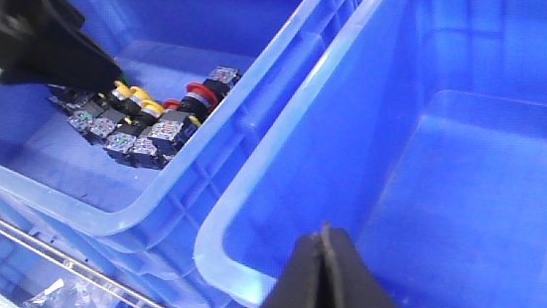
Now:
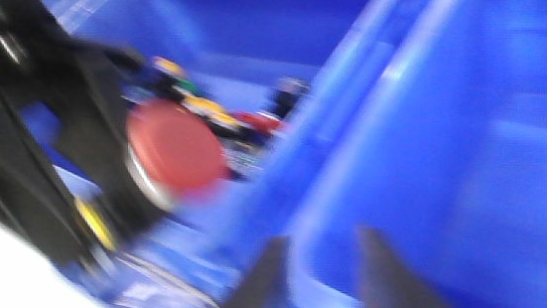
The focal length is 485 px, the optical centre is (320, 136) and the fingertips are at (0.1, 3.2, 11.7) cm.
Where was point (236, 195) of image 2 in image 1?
[154, 179]
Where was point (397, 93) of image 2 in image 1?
[326, 84]
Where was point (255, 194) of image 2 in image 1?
[175, 178]
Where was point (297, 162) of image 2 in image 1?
[222, 148]
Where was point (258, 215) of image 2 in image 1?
[177, 198]
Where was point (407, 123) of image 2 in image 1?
[335, 114]
